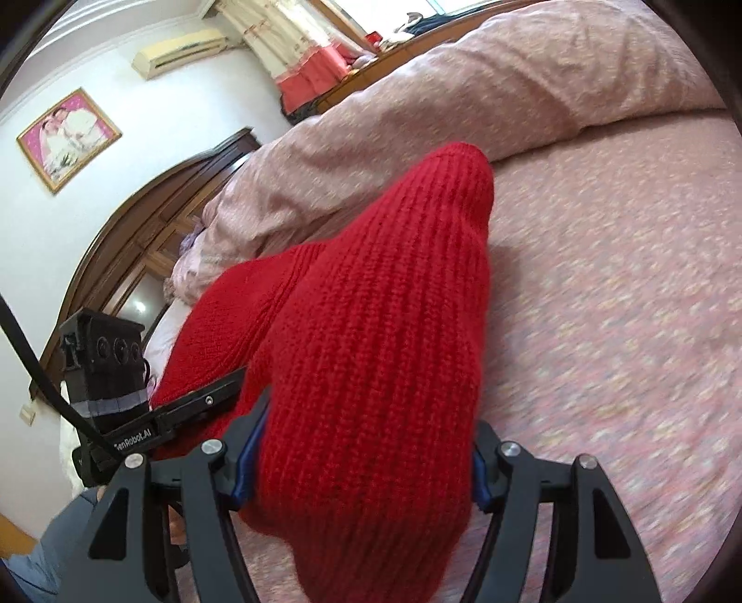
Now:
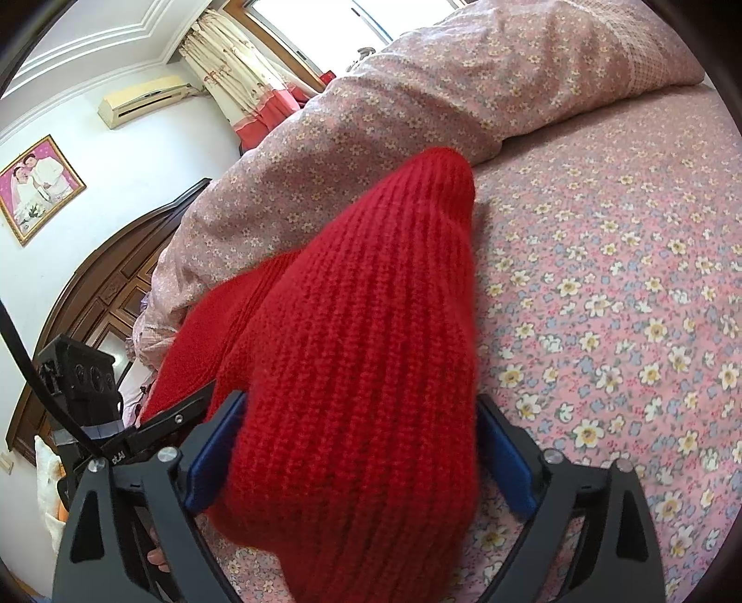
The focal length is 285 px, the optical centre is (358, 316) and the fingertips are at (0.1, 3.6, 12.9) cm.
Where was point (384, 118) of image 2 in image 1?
[497, 90]
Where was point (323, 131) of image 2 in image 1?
[443, 90]
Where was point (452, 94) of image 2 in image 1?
[550, 83]
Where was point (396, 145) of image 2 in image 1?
[504, 113]
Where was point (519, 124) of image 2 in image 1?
[597, 117]
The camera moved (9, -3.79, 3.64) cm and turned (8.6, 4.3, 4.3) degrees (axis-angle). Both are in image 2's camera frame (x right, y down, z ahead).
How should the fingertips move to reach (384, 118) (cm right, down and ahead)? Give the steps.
In image 1: (497, 90)
Lens distortion: too large to triangulate
Depth by eye: about 21.2 cm
Right of the camera: about 2.3 cm
Down from the camera: about -18.0 cm
From the fingertips = (right, down, depth) - fingertips = (2.3, -18.0, 21.2) - (0.1, 3.6, 12.9) = (2.2, -21.6, 8.3) cm
Between the fingers? no
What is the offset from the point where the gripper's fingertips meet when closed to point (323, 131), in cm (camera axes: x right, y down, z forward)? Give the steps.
In image 1: (443, 90)
Lens distortion: too large to triangulate
Depth by eye: about 22.9 cm
Right of the camera: about -3.3 cm
Down from the camera: about -17.7 cm
From the fingertips = (right, down, depth) - fingertips = (-3.3, -17.7, 22.9) - (0.1, 3.6, 12.9) = (-3.4, -21.3, 10.0) cm
Between the fingers? no
